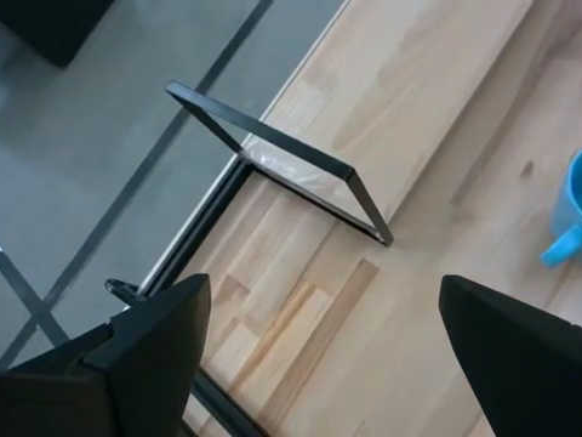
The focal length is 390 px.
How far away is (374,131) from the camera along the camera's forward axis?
0.414m

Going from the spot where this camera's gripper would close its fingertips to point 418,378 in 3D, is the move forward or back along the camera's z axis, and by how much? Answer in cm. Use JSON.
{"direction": "forward", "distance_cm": 25.3}

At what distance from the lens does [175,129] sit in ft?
5.960

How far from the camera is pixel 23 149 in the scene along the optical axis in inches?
86.54

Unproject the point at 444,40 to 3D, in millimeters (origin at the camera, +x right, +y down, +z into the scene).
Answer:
(165, -191, 421)

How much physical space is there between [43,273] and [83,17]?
146.8cm

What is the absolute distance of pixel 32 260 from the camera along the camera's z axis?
1.881 metres

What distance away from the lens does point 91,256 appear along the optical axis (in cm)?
174.6

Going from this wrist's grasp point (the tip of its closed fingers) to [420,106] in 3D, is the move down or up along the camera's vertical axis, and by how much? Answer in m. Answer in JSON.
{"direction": "up", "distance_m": 0.136}

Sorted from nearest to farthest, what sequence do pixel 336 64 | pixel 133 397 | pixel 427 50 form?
pixel 133 397, pixel 427 50, pixel 336 64

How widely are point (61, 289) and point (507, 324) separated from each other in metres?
2.007

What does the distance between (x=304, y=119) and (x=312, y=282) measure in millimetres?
184

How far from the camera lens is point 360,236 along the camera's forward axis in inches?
16.87

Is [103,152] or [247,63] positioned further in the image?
[103,152]

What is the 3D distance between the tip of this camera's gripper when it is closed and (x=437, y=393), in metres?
0.307

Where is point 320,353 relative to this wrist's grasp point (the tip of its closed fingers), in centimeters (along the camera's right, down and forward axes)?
(2.0, 11.9, 29.3)

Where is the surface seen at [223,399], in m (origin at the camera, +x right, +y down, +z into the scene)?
(-0.070, 0.190, 0.407)

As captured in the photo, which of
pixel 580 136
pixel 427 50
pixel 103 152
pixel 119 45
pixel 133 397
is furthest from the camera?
pixel 119 45

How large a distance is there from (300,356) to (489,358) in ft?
1.136

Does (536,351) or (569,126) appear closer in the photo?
(536,351)

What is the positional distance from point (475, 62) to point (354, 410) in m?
0.368

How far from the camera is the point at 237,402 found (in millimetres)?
416

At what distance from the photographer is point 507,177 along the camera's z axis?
0.395 m

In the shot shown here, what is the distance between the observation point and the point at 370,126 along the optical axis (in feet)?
1.371

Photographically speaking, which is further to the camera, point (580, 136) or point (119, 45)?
point (119, 45)

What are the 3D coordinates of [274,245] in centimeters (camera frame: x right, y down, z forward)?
(-1.9, 3.2, 46.2)

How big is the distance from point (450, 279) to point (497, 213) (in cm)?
32.7
